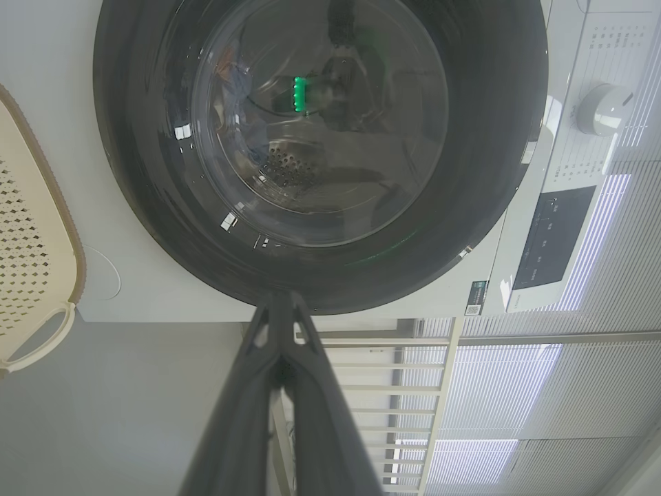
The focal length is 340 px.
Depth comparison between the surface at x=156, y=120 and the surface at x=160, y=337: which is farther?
surface at x=160, y=337
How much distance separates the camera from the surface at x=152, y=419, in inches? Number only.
30.5
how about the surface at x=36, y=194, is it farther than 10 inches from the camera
yes
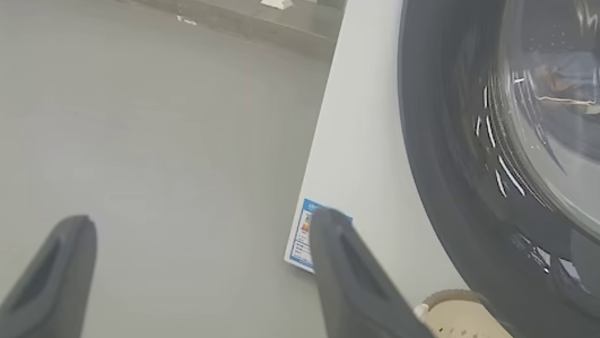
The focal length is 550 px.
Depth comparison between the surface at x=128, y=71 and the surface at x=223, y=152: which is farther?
surface at x=128, y=71
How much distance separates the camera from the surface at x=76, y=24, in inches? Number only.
54.7
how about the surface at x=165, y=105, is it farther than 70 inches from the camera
no
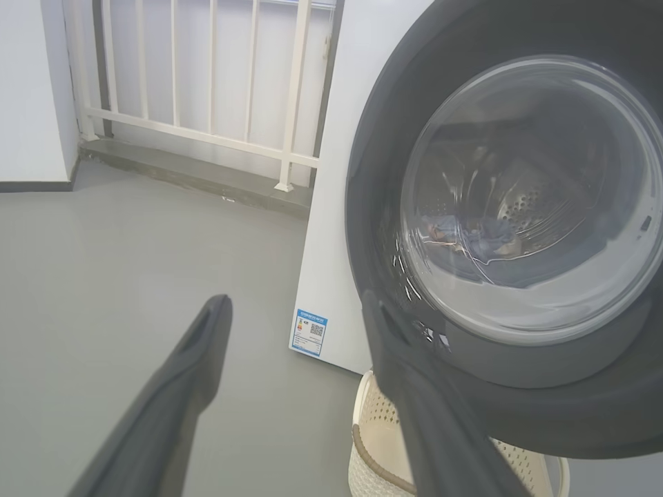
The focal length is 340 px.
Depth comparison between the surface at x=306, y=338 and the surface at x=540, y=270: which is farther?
surface at x=306, y=338
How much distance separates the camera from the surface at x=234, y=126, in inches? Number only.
57.3
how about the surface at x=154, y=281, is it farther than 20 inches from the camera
yes
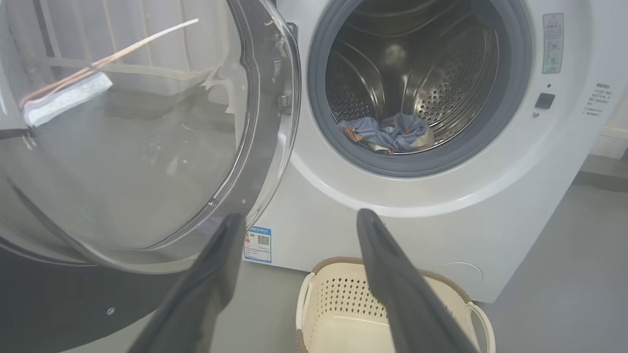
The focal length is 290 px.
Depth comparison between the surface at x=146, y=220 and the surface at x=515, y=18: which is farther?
surface at x=515, y=18
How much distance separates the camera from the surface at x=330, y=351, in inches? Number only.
20.8
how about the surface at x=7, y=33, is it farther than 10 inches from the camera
no
